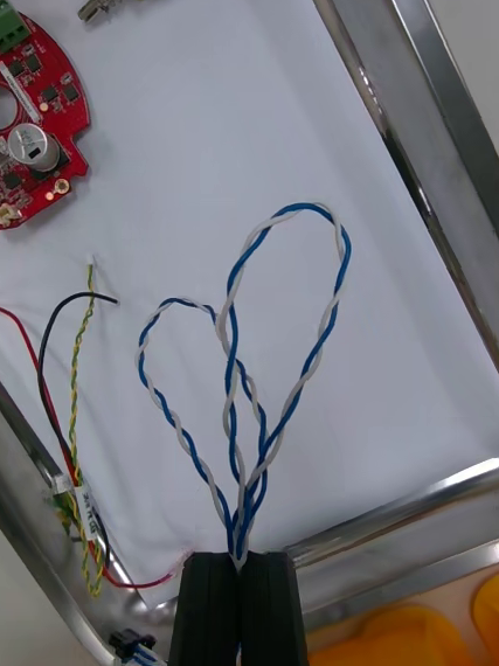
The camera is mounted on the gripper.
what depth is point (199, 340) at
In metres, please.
About 0.215 metres from the camera.
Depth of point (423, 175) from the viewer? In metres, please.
Close to 0.189 metres.
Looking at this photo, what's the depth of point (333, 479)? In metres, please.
Estimated at 0.223 metres.
